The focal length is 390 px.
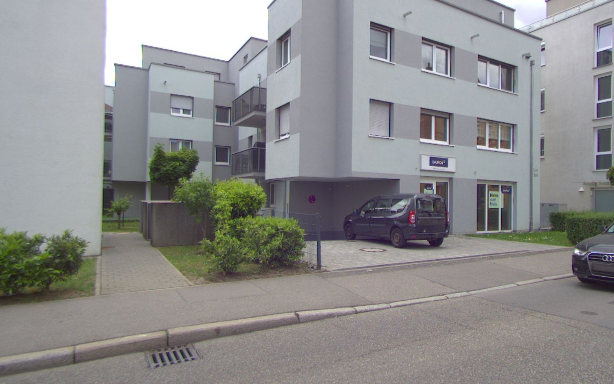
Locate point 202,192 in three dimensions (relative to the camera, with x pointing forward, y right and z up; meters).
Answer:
(10.14, -2.67, -0.01)

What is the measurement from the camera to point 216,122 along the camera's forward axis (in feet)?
92.1

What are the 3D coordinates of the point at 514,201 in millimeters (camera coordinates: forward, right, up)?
(18151, 10057, -458)

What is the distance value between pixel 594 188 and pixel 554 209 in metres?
4.99

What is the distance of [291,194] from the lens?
18325 mm

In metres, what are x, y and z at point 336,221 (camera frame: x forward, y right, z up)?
(18.63, 1.45, -1.35)

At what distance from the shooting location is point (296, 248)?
7.63 meters

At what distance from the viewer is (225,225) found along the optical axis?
9.23 m

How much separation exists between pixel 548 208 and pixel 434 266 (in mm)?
13049

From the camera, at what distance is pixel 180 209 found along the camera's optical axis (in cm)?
1199

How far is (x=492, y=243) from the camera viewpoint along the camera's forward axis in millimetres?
12104

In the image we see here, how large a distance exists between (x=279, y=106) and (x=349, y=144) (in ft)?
12.4

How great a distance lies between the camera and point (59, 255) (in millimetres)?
5975

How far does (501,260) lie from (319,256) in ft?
14.9

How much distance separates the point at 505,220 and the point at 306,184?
9.90 metres

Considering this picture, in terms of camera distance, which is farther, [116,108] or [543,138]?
[116,108]

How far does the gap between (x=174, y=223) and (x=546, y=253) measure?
10738 mm

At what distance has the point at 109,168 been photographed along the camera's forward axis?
25395mm

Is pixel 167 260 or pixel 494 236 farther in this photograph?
pixel 494 236

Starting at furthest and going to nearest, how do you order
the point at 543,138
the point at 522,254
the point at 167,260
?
the point at 543,138 → the point at 522,254 → the point at 167,260

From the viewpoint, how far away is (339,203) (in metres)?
18.4

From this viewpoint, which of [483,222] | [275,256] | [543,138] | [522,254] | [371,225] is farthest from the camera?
[543,138]

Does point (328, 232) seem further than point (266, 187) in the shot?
No
